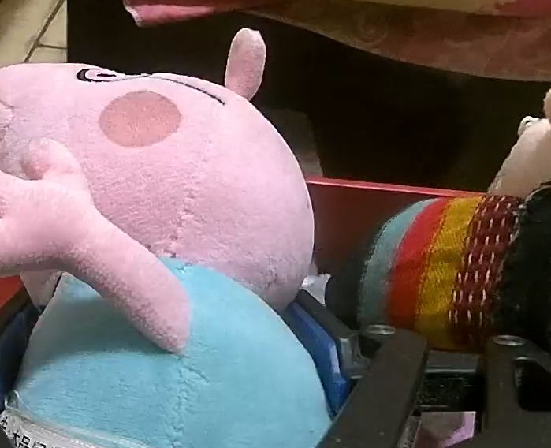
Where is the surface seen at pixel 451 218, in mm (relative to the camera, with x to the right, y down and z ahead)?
(55, -1, 177)

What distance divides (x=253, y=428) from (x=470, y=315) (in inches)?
3.57

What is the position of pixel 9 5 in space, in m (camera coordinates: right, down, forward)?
(-0.475, -0.394, 0.937)

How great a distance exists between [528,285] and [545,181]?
0.029 metres

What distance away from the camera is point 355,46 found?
1.338ft

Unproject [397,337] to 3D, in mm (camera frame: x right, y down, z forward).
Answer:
(23, 21, 106)

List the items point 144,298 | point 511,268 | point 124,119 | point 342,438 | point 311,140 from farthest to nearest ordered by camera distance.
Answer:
1. point 311,140
2. point 511,268
3. point 124,119
4. point 144,298
5. point 342,438

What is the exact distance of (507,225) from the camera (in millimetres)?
157

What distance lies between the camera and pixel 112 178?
0.372ft

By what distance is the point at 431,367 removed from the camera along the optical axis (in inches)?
3.87

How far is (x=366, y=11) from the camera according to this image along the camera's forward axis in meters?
0.396

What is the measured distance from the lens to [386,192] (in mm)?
293

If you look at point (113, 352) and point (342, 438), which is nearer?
point (342, 438)

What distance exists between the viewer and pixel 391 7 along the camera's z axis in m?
0.393

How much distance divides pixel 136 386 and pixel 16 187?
0.039 m

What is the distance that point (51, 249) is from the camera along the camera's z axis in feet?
0.298

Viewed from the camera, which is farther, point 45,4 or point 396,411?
point 45,4

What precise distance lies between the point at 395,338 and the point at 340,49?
13.67 inches

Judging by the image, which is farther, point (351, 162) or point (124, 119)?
point (351, 162)

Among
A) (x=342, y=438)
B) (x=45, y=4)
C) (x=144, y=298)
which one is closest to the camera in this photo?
(x=342, y=438)

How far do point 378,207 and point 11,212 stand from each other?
0.747ft

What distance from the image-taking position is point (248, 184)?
0.121 metres

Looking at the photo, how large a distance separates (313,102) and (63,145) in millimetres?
358
